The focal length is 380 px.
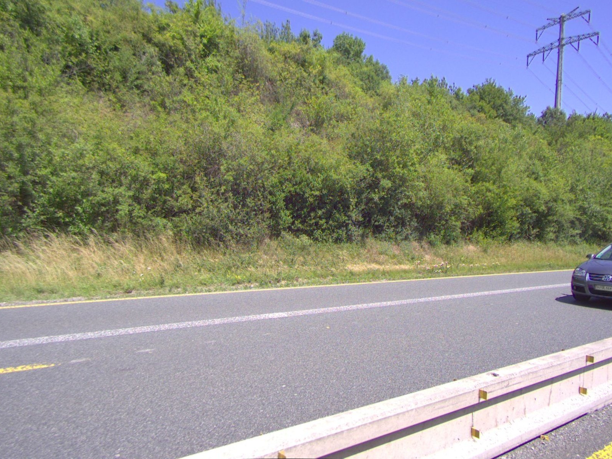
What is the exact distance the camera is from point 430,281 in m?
11.3

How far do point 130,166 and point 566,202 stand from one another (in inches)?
1074

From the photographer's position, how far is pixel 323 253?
1449 cm

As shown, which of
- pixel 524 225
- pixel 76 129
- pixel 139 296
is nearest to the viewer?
pixel 139 296

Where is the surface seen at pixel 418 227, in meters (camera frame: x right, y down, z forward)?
(5.78, -0.10, 19.63)

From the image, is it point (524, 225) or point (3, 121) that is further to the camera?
point (524, 225)

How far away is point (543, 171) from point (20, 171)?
3080 cm

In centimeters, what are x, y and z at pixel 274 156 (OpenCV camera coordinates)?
(-125, -273, 1468)

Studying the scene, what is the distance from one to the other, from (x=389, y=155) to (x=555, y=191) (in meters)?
13.6

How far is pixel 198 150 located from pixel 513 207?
18201 millimetres

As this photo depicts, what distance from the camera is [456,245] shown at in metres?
19.4

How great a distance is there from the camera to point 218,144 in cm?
1383

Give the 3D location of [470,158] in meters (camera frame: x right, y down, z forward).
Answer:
(9.11, -3.76, 21.33)

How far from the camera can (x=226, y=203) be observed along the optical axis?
12884 mm

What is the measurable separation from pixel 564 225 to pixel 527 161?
16.9 ft

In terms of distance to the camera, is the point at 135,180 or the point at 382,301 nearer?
the point at 382,301

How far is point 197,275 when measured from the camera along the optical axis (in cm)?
997

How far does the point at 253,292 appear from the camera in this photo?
860 cm

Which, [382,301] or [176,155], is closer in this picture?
[382,301]

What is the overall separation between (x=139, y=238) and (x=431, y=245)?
43.5 ft

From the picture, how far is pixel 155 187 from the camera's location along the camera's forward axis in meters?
12.2

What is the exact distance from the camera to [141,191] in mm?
12127

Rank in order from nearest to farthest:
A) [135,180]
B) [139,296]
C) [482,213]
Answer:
[139,296], [135,180], [482,213]
